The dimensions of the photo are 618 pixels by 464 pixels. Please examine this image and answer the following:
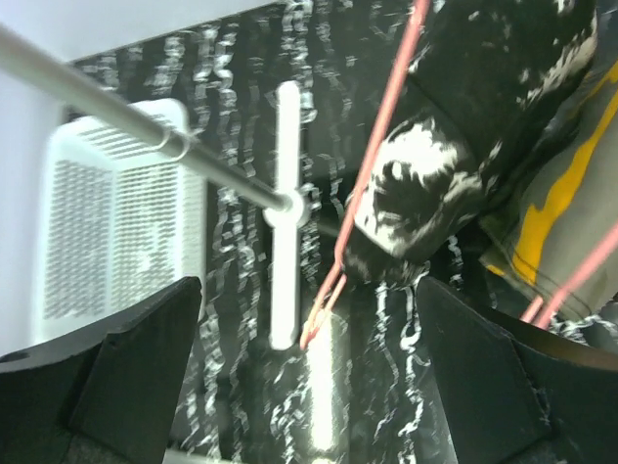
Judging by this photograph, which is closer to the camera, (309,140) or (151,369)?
(151,369)

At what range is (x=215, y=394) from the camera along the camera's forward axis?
1.812ft

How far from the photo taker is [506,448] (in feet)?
0.268

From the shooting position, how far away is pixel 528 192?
28.9 cm

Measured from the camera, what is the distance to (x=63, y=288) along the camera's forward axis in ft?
1.931

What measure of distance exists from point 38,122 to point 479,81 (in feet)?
2.935

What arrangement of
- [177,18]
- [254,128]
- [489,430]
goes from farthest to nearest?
1. [177,18]
2. [254,128]
3. [489,430]

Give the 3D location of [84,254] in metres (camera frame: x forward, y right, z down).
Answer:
(0.622, -0.366, 0.036)

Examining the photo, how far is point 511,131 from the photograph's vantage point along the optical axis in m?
0.267

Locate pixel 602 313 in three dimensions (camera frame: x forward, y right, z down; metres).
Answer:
(0.399, 0.313, 0.087)

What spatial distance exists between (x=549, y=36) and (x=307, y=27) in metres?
0.429

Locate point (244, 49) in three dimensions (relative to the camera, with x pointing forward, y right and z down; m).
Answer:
(0.624, -0.104, -0.297)

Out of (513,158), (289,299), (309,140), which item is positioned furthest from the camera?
(309,140)

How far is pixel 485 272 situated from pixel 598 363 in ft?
1.354

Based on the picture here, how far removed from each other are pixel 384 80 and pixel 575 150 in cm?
32.5

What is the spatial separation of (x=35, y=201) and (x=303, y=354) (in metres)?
0.666

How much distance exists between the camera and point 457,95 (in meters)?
0.237

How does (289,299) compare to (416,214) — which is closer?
(416,214)

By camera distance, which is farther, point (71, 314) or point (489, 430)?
point (71, 314)

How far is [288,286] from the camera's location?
20.21 inches

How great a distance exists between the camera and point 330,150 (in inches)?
21.39

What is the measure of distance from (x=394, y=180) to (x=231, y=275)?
379 mm

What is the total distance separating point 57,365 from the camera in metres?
0.068
